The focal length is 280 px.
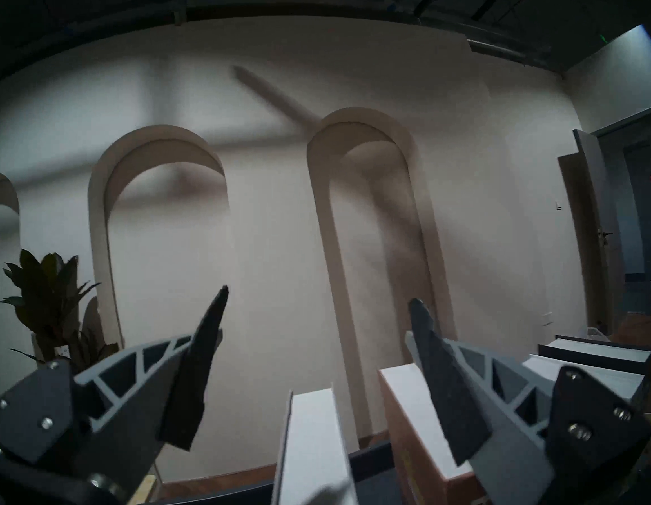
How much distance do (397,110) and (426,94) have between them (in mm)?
308

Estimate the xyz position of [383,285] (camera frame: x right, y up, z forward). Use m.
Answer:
(0.405, -0.231, 1.888)

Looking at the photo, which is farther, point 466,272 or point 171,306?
point 466,272

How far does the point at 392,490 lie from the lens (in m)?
0.388

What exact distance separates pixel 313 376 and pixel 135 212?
146.1 cm

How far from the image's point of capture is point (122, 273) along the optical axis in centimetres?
150.9

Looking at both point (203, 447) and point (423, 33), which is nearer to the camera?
point (203, 447)

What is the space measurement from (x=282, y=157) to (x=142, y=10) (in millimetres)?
1503

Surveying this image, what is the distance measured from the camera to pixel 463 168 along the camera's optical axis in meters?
1.918

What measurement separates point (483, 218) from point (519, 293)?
2.070 feet

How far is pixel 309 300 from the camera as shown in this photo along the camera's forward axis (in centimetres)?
156.3

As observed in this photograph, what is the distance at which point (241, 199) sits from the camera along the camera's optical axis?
5.030 ft

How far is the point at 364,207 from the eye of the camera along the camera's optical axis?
75.42 inches

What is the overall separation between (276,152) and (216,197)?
1.544 ft

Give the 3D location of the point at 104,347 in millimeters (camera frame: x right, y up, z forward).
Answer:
(-1167, -500, 1258)

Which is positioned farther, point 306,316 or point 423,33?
point 423,33

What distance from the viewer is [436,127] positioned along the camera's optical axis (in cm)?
190.2

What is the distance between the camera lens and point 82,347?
1188 millimetres

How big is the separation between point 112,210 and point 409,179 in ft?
6.617

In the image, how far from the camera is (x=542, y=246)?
2291mm

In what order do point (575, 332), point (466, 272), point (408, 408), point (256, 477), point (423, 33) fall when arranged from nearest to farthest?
point (408, 408), point (256, 477), point (466, 272), point (423, 33), point (575, 332)

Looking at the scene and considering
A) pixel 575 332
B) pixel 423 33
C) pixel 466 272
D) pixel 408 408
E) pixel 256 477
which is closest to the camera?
pixel 408 408

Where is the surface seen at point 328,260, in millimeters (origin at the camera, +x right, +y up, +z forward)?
(23, -57, 1816)
